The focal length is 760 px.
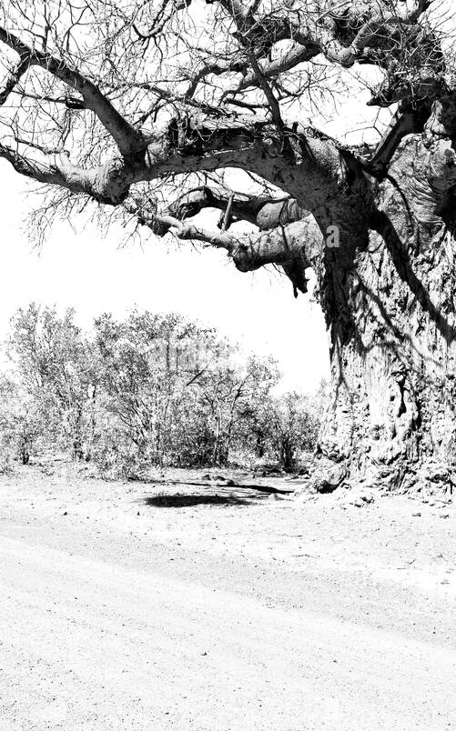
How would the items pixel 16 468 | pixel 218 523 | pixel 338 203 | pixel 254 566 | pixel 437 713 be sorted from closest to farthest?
pixel 437 713 < pixel 254 566 < pixel 218 523 < pixel 338 203 < pixel 16 468

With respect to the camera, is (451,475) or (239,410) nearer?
(451,475)

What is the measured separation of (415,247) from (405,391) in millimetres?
2107

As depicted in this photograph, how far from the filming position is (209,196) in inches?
518

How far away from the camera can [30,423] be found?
55.1ft

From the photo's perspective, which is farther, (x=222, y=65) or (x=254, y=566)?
(x=222, y=65)

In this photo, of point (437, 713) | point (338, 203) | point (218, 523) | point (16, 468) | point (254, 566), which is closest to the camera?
point (437, 713)

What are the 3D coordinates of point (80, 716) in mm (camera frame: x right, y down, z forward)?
(-666, 1589, 3325)

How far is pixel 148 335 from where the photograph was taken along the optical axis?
16.0 metres

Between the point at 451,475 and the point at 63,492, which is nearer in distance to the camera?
the point at 451,475

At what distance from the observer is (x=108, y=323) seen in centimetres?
1649

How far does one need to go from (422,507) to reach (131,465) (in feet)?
23.9

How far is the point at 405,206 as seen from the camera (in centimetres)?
1121

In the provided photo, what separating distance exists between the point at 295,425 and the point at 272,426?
63 centimetres

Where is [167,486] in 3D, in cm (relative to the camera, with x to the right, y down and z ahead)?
(-108, 215, 1321)

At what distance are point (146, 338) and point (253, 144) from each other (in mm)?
6759

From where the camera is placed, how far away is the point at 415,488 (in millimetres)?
10086

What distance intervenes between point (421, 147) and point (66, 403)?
362 inches

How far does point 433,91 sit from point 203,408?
867 cm

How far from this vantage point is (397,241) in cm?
1116

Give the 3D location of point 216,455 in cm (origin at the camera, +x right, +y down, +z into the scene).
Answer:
(-28, 210, 1738)

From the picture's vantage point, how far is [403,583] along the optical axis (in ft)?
20.6

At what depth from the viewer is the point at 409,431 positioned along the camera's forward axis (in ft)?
34.5
